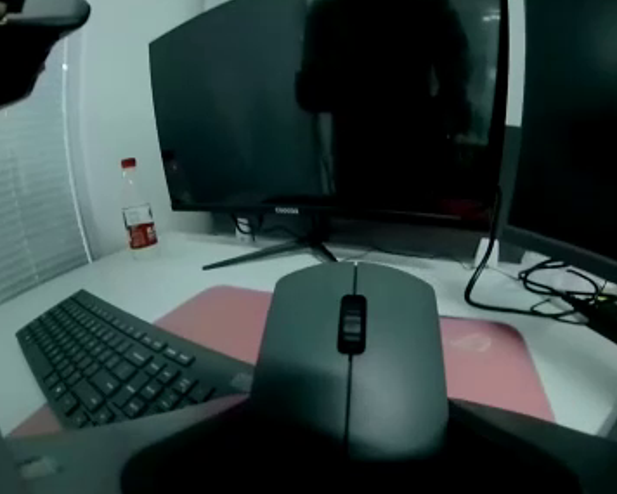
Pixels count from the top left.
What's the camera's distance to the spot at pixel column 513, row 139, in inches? 12.5 inches
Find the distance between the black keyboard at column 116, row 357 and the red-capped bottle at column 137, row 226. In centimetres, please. 37.7 centimetres
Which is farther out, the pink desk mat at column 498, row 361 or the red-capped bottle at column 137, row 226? The red-capped bottle
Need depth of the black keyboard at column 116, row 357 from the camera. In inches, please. 8.6 inches
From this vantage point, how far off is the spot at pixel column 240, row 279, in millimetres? 431 millimetres
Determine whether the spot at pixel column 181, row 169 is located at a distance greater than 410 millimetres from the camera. Yes
